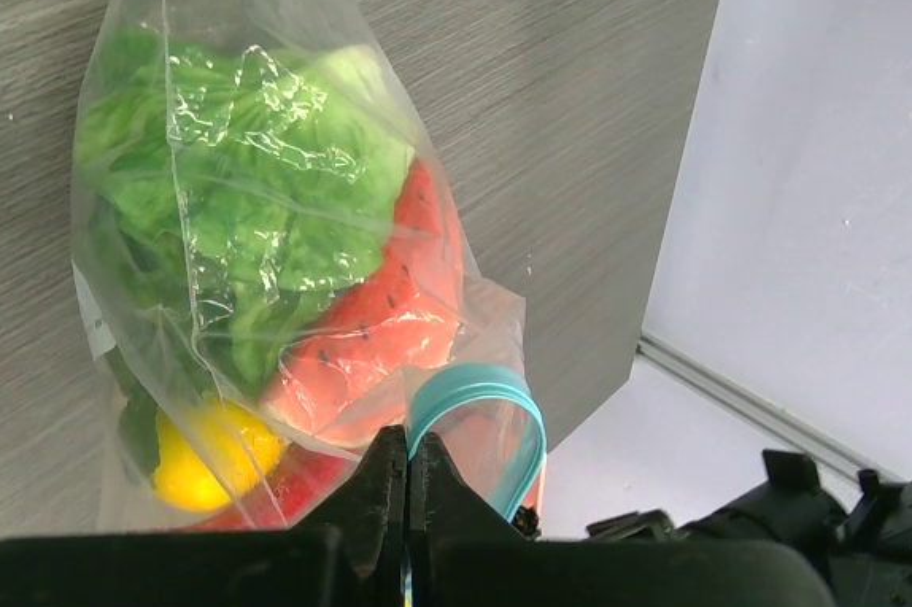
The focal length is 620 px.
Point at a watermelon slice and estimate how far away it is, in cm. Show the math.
Location: (393, 321)
Opposite edges: (348, 290), (448, 358)
Apparent size = √((448 − 348)² + (358 − 290)²) = 121 px
Real size ≈ 4.5 cm
Depth = focal length × real size ÷ apparent size = 620 × 4.5 ÷ 121 = 23.1 cm
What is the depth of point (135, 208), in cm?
19.0
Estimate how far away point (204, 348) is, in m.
0.210
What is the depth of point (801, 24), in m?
0.564
